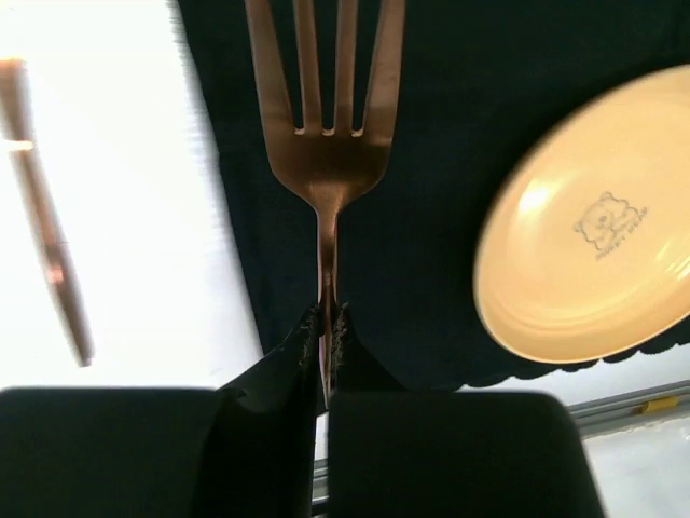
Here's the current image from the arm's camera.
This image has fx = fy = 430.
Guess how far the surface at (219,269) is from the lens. The camera is 24.8cm from the surface at (219,269).
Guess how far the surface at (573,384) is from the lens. The camera is 37.8cm from the surface at (573,384).
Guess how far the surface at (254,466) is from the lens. The camera is 5.0cm from the surface at (254,466).
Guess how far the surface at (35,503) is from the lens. The camera is 2.9cm from the surface at (35,503).
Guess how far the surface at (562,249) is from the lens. The camera is 27.7cm from the surface at (562,249).
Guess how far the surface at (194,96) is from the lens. The camera is 19.5cm from the surface at (194,96).
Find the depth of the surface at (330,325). Maybe 12.6cm.
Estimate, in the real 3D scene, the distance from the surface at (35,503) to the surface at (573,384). They're about 42.6cm apart.
